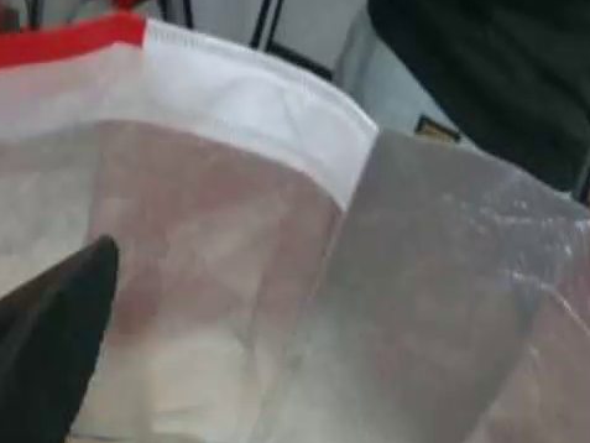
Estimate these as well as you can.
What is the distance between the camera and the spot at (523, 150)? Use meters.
approx. 0.752 meters
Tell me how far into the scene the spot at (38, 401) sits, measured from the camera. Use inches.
approx. 3.4 inches
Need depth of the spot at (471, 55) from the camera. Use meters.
approx. 0.721 meters
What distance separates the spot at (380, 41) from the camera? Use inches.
approx. 30.9 inches
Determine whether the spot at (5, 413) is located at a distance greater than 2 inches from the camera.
yes
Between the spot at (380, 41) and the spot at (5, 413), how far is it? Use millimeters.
approx. 748 millimeters
